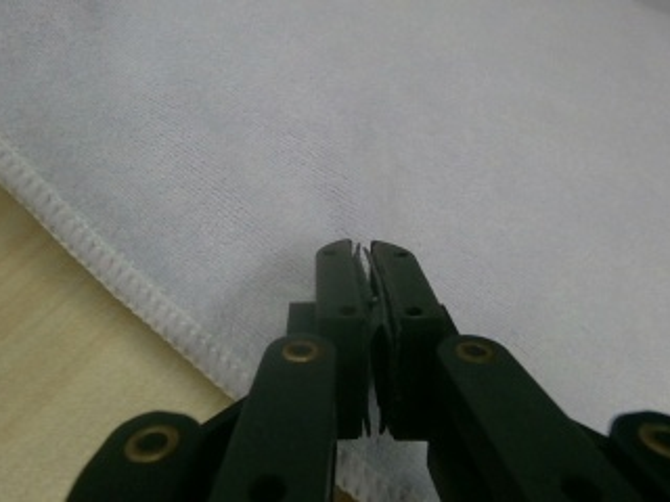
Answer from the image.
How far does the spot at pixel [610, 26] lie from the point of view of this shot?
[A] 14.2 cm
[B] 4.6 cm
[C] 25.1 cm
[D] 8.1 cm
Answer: [C] 25.1 cm
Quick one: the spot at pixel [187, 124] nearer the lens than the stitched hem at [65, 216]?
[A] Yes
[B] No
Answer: [B] No
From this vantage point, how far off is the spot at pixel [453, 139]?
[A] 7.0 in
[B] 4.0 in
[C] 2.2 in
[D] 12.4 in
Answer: [A] 7.0 in
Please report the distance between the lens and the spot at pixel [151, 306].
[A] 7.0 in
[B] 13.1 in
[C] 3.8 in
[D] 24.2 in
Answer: [C] 3.8 in
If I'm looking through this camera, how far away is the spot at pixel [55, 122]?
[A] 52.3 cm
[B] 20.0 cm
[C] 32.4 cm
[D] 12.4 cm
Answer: [D] 12.4 cm
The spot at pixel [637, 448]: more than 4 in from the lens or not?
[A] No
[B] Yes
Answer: [A] No
